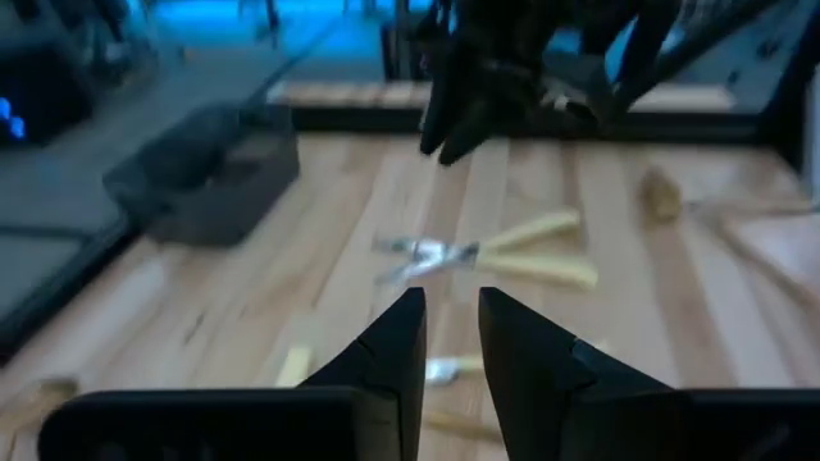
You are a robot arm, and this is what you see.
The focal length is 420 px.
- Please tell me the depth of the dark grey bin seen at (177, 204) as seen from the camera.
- Somewhere near 40.1 centimetres.
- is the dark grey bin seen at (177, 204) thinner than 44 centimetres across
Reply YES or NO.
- YES
